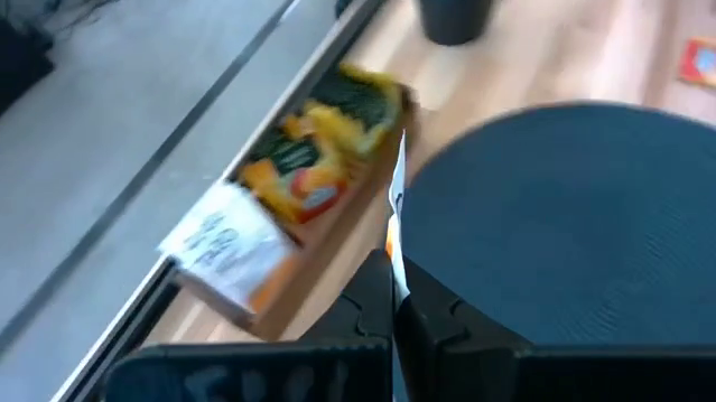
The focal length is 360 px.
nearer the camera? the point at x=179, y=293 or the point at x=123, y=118 The point at x=179, y=293, it seems.
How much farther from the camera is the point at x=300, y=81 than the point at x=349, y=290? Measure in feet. By about 1.1 ft.
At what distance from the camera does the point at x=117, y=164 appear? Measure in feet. 5.3 ft, roughly.
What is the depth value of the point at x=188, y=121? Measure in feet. Maybe 5.5 ft.
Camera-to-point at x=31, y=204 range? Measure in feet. It's roughly 5.1 ft from the lens.
